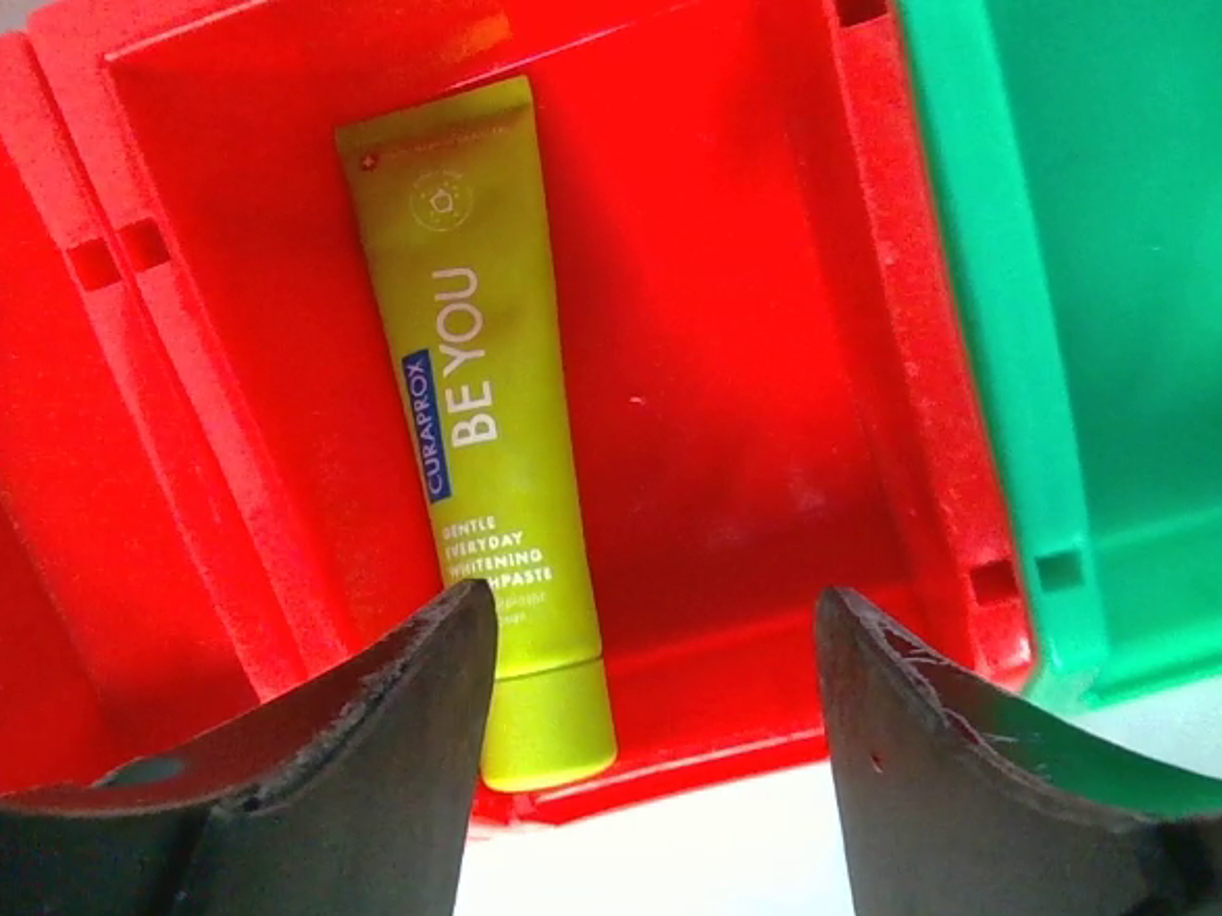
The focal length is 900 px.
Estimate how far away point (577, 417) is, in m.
0.22
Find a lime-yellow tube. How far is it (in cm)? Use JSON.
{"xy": [442, 165], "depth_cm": 19.3}
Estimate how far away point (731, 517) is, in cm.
22.3
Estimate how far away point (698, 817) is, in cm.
25.0
